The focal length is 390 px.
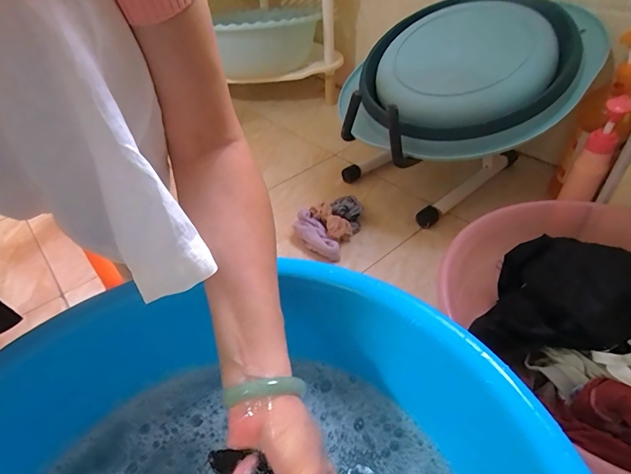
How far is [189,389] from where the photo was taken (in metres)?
0.429

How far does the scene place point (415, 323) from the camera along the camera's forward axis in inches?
13.59

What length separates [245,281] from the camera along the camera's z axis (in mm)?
310

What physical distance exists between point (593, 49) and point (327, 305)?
1.881 feet

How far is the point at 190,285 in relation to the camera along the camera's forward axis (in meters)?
0.286

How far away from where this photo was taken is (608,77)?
622 millimetres

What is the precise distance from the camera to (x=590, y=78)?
548mm

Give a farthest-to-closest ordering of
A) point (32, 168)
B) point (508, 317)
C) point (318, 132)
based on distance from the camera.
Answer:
point (318, 132) → point (508, 317) → point (32, 168)

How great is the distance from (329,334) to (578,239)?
1.175 ft

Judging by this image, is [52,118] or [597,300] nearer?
[52,118]

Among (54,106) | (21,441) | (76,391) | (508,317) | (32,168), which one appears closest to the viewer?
(54,106)

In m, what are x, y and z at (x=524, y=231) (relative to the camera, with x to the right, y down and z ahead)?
(0.281, -0.007, 0.522)

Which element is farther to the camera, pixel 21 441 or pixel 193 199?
pixel 21 441

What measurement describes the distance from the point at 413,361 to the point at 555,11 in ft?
1.980

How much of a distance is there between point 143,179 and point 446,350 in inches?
10.49

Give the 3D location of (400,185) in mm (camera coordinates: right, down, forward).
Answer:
(172, -104, 785)

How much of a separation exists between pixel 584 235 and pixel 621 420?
0.244 meters

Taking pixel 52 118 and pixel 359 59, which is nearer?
pixel 52 118

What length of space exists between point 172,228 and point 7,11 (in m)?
0.138

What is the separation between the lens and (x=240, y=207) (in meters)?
0.326

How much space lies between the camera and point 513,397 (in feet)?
0.930

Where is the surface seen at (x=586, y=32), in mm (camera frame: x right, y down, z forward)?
(438, -330, 627)

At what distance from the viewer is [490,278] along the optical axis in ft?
1.805
